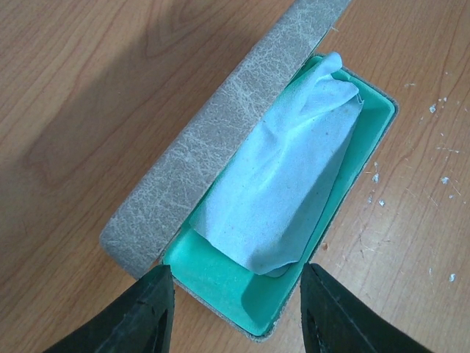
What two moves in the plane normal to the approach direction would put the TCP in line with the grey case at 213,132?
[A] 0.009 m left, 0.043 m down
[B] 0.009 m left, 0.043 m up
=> [B] 0.009 m left, 0.043 m up
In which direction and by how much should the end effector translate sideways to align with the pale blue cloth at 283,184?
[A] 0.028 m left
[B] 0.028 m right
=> [B] 0.028 m right
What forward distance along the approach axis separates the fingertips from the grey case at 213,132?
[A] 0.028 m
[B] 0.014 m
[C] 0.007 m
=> [A] 0.028 m
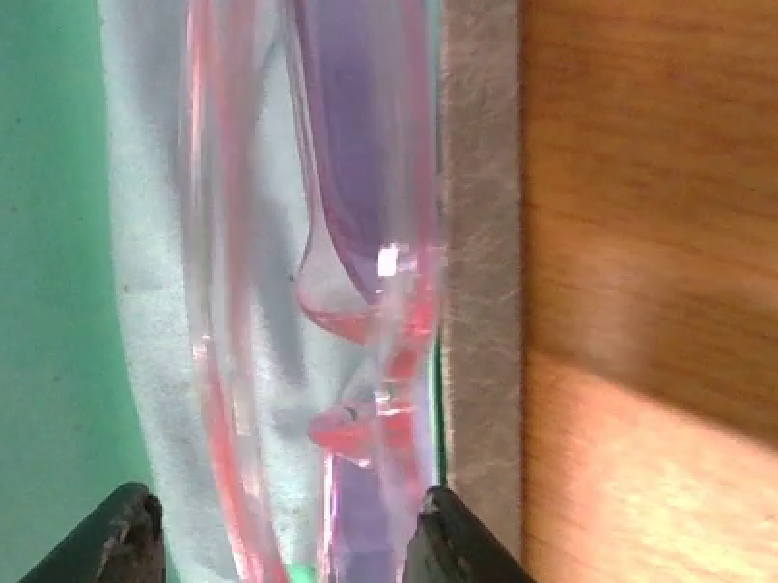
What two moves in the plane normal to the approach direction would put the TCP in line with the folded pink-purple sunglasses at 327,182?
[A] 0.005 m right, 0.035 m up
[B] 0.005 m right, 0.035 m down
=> [A] 0.005 m right, 0.035 m up
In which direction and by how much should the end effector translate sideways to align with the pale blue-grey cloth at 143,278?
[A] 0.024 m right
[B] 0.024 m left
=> [B] 0.024 m left
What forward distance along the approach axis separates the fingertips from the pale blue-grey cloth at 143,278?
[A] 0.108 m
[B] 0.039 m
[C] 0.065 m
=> [B] 0.039 m
